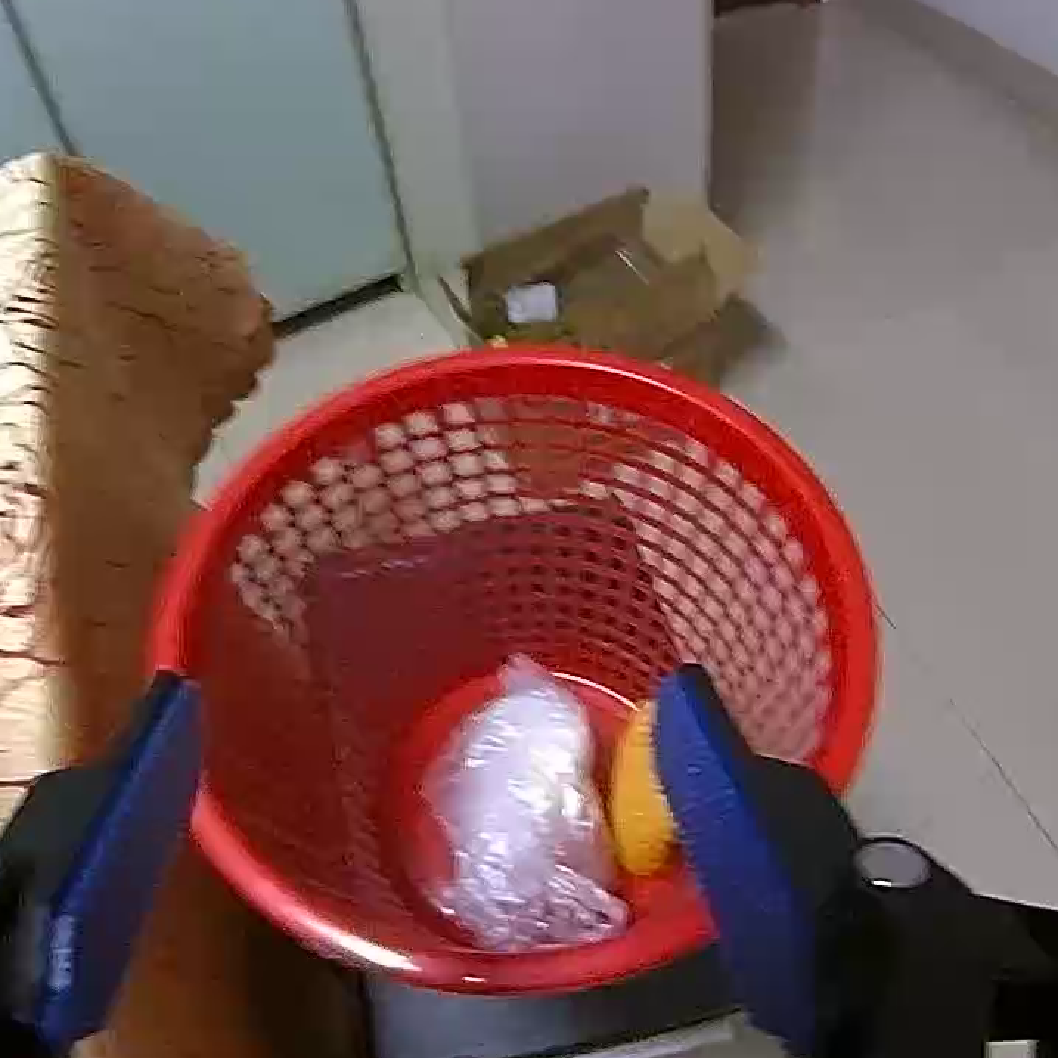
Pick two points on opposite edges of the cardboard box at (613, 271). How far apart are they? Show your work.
Real size ≈ 28.8 cm
Edge pixels: (487, 250), (737, 293)
Size in pixels = √((737 - 487)² + (293 - 250)²) = 254 px
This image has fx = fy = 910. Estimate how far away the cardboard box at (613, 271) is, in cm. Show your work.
Depth = focal length × real size / size in pixels = 910 × 28.8 / 254 = 103.2 cm
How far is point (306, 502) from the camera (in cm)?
30.8
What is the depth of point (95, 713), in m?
0.256
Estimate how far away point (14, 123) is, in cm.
92.6
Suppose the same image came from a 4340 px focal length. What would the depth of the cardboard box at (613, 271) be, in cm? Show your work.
Depth = focal length × real size / size in pixels = 4340 × 28.8 / 254 = 492.1 cm
